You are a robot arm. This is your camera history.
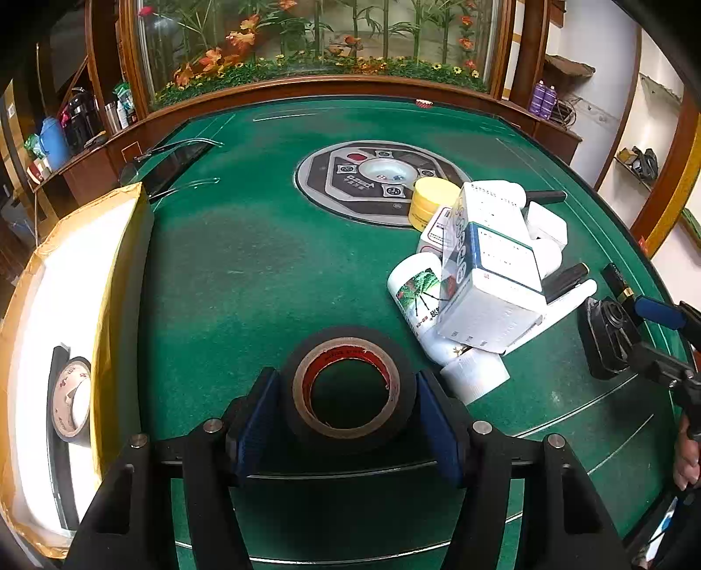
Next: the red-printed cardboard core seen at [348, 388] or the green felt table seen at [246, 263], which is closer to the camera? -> The red-printed cardboard core
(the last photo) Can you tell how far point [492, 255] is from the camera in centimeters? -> ~8.9 centimeters
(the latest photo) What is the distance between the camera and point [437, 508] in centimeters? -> ~9.3 centimeters
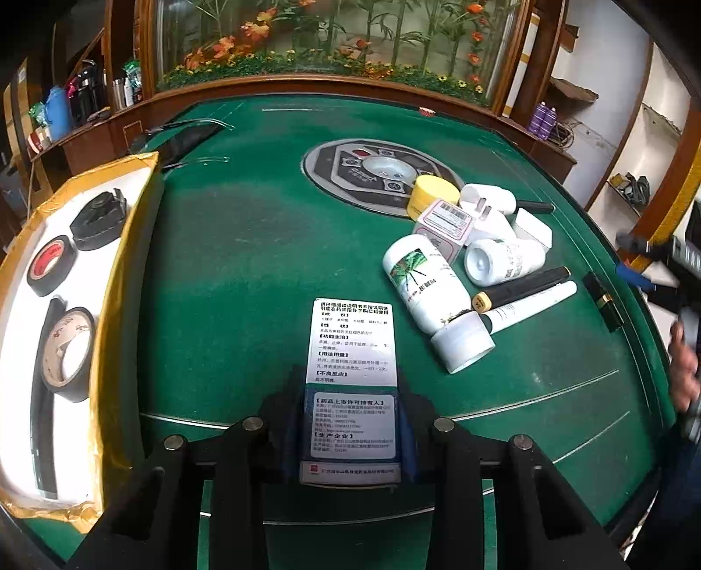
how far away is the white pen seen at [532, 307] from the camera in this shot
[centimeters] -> ~16.5 centimeters
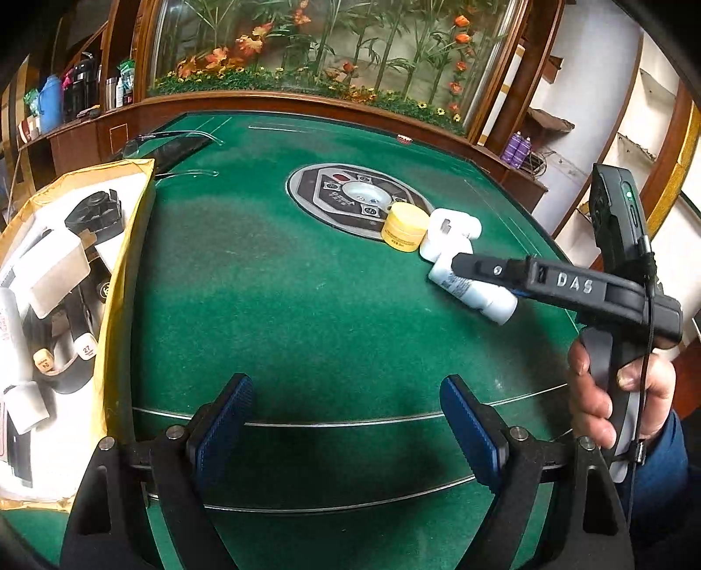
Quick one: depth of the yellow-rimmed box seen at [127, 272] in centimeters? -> ~11.7 centimeters
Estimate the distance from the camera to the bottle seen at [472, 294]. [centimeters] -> ~20.9 centimeters
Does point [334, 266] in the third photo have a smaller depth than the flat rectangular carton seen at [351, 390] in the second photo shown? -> No
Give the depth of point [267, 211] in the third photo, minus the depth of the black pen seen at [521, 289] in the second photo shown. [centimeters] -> 7.2 centimeters
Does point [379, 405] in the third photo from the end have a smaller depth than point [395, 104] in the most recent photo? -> Yes
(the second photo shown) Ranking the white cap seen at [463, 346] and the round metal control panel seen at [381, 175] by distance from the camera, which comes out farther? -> The round metal control panel
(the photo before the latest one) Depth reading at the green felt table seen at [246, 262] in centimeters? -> ~16.9 centimeters
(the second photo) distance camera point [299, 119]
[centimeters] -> ~36.8 centimeters
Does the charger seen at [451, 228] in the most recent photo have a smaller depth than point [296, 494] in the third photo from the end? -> No
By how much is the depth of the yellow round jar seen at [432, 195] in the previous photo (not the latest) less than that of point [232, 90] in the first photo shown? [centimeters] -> 64.0 centimeters
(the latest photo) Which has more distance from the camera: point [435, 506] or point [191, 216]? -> Point [191, 216]
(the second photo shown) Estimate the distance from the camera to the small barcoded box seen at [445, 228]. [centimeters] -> ~16.4 centimeters
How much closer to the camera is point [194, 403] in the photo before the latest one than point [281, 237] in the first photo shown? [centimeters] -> 8.3 centimeters
